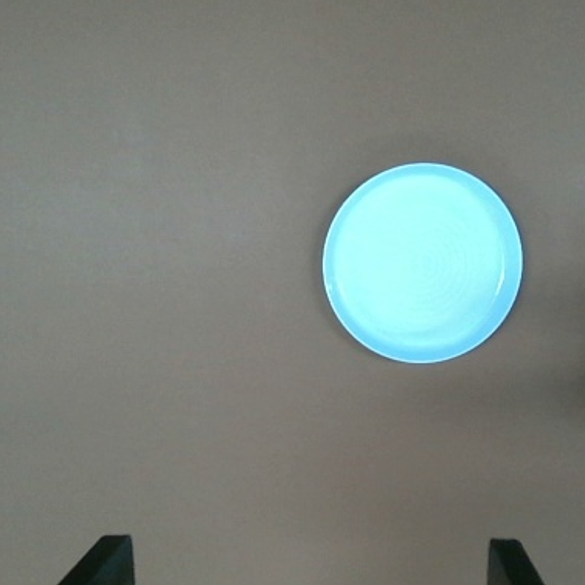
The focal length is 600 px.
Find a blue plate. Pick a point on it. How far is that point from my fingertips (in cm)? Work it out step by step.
Where the fingertips would meet: at (310, 572), depth ≈ 16.4 cm
Blue plate: at (424, 245), depth ≈ 57.7 cm
Forward = object depth - fingertip depth = 57.7 - 16.4 = 41.3 cm
Right of the fingertips ≈ 8.4 cm
Down from the fingertips ≈ -15.7 cm
Distance = sqrt(forward^2 + right^2 + down^2) = sqrt(41.3^2 + 8.4^2 + (-15.7)^2) = 45.0 cm
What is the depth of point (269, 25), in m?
0.55
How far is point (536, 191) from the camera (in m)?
0.57
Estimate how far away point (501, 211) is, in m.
0.56
